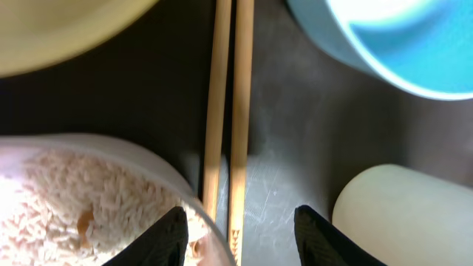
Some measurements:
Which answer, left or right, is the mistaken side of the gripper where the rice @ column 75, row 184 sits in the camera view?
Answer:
right
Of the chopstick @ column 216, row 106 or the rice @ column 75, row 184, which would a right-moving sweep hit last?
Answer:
the chopstick
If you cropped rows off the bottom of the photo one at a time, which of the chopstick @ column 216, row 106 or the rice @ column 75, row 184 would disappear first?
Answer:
the rice
